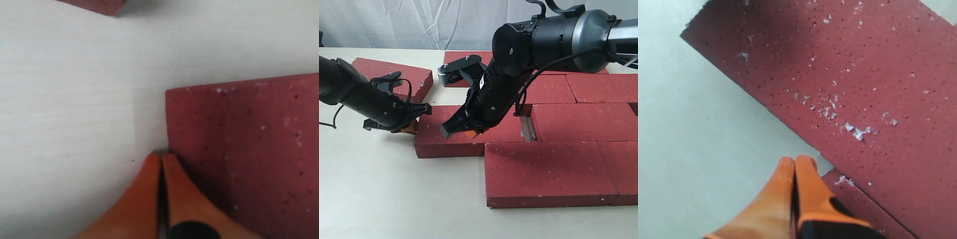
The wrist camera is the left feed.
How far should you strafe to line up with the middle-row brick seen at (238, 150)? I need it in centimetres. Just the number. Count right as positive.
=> +2.5
